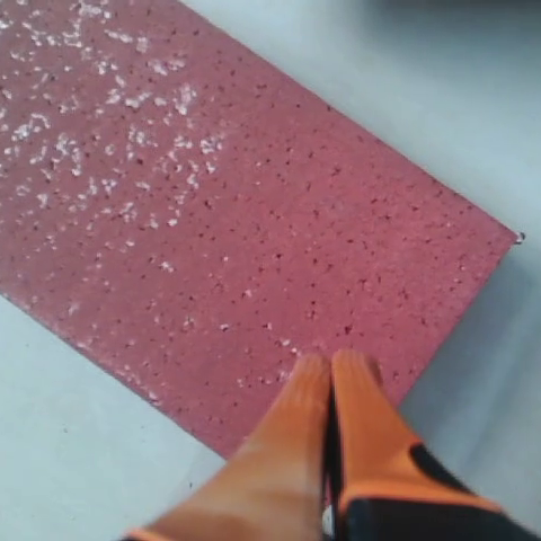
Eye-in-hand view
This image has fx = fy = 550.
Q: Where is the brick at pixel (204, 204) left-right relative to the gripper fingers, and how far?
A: 1.7 inches to the left
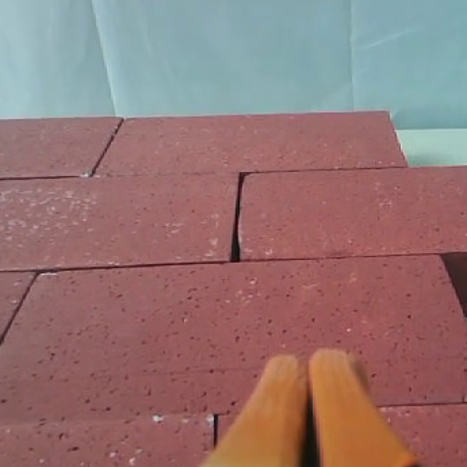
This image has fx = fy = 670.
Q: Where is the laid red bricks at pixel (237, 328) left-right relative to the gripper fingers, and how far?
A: 1.5 inches to the left
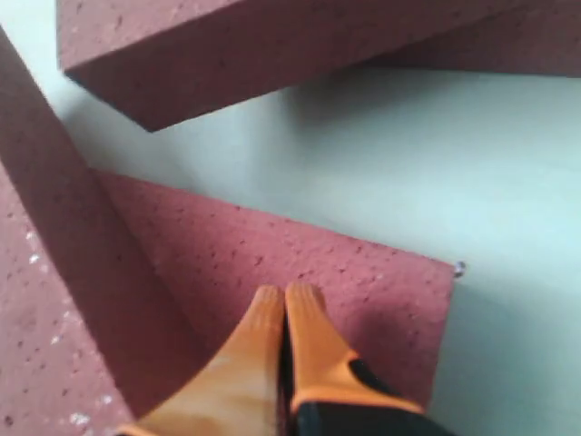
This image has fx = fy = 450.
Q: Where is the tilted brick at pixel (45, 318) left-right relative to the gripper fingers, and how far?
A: 2.4 inches to the left
